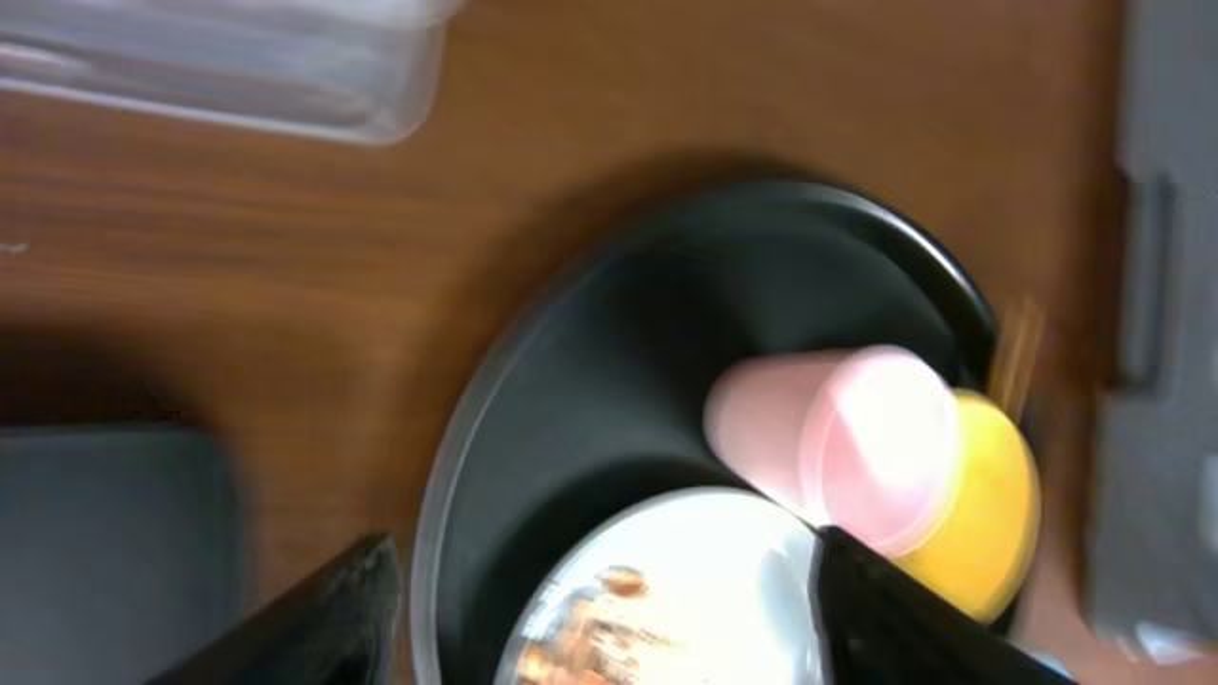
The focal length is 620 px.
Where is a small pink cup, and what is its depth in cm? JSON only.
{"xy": [864, 421], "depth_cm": 26.6}
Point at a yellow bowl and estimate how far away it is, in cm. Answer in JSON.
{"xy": [975, 554], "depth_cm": 32.6}
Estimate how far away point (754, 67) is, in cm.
31.3
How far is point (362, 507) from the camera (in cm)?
24.6
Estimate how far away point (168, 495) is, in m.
0.22
